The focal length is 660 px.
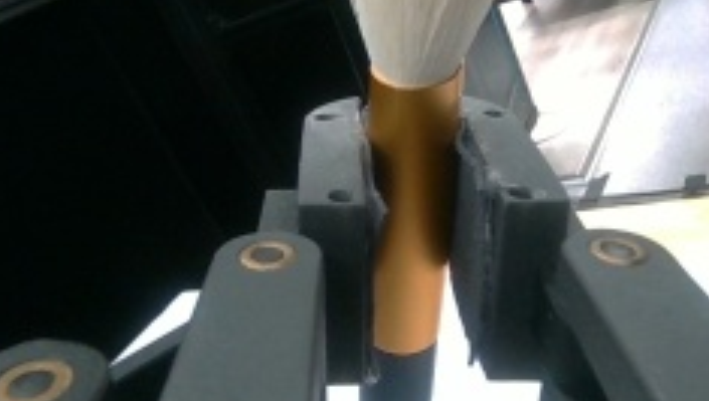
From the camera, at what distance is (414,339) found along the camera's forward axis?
0.10 metres

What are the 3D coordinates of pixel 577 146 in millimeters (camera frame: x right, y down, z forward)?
(719, -176, 2102)

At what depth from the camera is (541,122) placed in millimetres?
2374

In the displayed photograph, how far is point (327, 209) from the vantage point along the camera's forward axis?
0.266 feet

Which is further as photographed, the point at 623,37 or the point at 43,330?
the point at 623,37

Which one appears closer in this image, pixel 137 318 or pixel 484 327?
pixel 484 327

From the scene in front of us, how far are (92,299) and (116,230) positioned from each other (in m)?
0.15

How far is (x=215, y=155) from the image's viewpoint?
1.58 m

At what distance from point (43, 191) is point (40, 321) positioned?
0.830 feet

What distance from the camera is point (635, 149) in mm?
1924

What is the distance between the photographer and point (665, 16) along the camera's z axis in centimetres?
275.2

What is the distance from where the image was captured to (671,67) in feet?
7.52

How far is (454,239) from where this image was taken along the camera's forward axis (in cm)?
10.4

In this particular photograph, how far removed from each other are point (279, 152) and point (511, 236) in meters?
1.55

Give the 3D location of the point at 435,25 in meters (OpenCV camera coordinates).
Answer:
(0.011, -0.023, 0.085)

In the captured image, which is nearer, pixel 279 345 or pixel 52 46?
pixel 279 345

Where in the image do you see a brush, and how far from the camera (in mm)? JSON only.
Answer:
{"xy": [414, 40], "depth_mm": 87}

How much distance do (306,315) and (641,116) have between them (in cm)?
224.2
